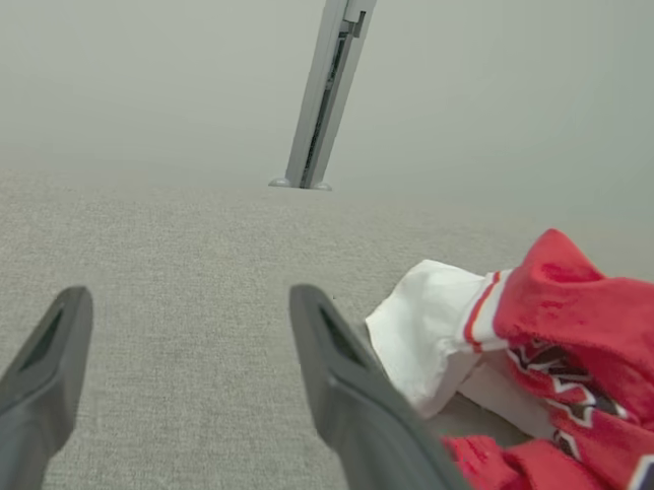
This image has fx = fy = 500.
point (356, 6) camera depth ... 0.760 m
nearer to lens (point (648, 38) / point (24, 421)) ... Point (24, 421)
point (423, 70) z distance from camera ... 0.838 m
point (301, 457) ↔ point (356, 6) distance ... 0.700 m
